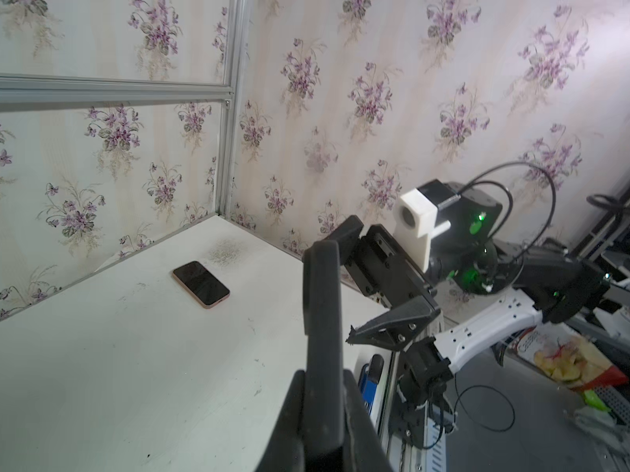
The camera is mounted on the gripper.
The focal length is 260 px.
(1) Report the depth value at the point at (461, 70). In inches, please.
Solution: Approx. 24.1 inches.
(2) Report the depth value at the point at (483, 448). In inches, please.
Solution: Approx. 21.7 inches.
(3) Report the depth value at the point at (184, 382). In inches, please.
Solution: Approx. 20.2 inches.
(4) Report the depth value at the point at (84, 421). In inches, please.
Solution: Approx. 17.1 inches.
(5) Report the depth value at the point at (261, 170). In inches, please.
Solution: Approx. 36.6 inches.
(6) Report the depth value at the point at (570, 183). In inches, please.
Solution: Approx. 23.6 inches.
